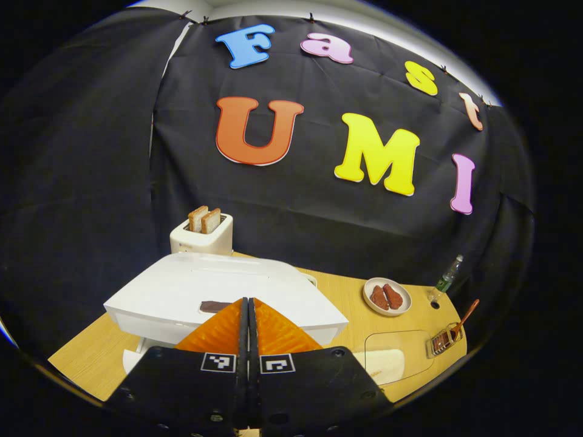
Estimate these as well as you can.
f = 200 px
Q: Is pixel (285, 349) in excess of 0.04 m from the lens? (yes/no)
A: yes
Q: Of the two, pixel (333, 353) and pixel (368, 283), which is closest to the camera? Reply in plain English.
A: Going with pixel (333, 353).
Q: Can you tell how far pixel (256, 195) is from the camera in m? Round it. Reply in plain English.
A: Depth: 0.67 m.
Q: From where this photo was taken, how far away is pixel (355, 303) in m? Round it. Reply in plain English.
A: Roughly 0.51 m.
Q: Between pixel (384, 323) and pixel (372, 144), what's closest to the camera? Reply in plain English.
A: That would be pixel (384, 323).
